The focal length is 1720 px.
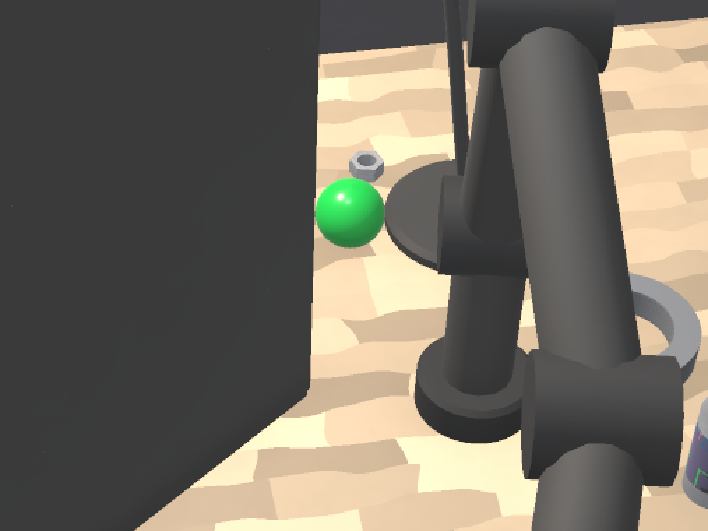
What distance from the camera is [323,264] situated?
1386 millimetres

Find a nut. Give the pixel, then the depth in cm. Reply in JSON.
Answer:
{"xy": [366, 165], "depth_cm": 147.8}

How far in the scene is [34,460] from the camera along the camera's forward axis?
3.431 feet

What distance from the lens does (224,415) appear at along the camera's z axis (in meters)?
1.20

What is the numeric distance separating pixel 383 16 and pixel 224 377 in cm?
171.8

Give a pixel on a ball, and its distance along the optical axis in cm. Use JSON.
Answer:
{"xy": [349, 213], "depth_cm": 136.2}

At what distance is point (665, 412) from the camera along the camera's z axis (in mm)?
853

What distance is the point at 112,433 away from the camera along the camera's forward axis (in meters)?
1.10

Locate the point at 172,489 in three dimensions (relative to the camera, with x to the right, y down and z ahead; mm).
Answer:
(-127, 157, 1194)

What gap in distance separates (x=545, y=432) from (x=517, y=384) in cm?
39.5

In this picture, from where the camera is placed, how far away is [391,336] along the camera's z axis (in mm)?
1329

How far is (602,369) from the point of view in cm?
86.5

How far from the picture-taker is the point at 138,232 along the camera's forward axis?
1.02 meters

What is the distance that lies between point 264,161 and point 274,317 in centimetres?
14.6

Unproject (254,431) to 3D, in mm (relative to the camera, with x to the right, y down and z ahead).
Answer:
(-72, 120, 1244)

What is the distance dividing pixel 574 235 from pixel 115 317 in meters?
0.31
